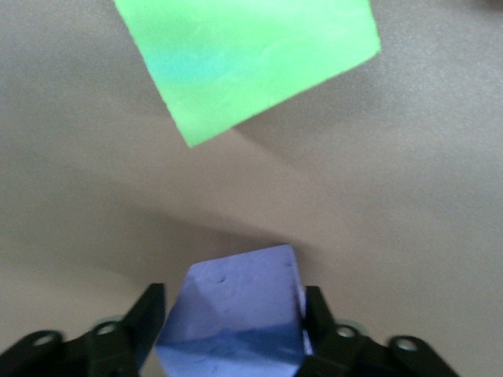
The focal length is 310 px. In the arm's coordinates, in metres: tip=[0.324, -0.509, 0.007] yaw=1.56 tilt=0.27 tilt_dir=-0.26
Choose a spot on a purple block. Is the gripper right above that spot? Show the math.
Purple block: at (236, 315)
Spot straight below the gripper: (238, 287)
Gap right in the picture ≈ 0.005 m
Gap up in the picture ≈ 0.023 m, after correcting for the viewing angle (in raw pixels, the point is below the landing spot)
Picture right, in the arm's axes = (cos(yaw), sin(yaw)) = (cos(1.56), sin(1.56)) = (0.011, 1.000)
Picture up, in the arm's axes = (-sin(yaw), cos(yaw)) = (-1.000, 0.011)
Move = gap right × picture right + gap up × picture up = 0.005 × (0.011, 1.000) + 0.023 × (-1.000, 0.011) = (-0.023, 0.005) m
New position = tip + move = (0.324, -0.509) + (-0.023, 0.005) = (0.301, -0.504) m
Distance to move = √((-0.023)² + 0.005²) = 0.024 m
Lined up (within 0.02 m)? 0.024 ≥ 0.02, so no
